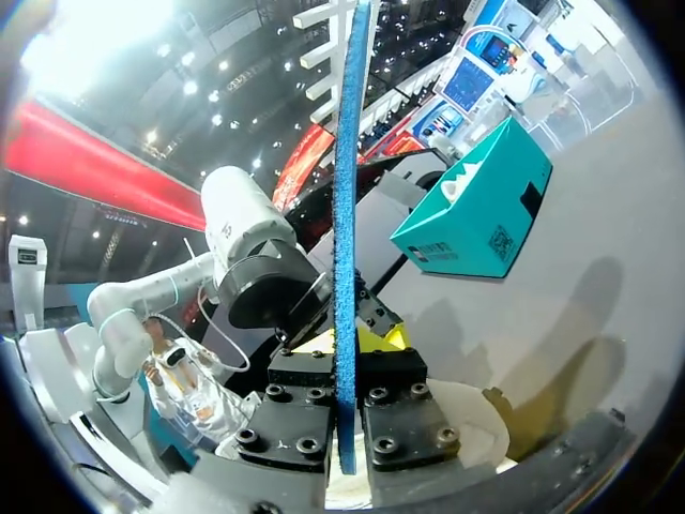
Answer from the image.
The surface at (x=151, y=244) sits 483.2 cm from the camera.
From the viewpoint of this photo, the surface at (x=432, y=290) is 48.8 cm away.
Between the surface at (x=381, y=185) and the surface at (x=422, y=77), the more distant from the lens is the surface at (x=422, y=77).
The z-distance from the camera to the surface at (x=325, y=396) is 6.5 cm.
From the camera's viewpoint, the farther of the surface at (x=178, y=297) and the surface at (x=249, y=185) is the surface at (x=178, y=297).
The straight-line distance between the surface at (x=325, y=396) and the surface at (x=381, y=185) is 83.4 cm.
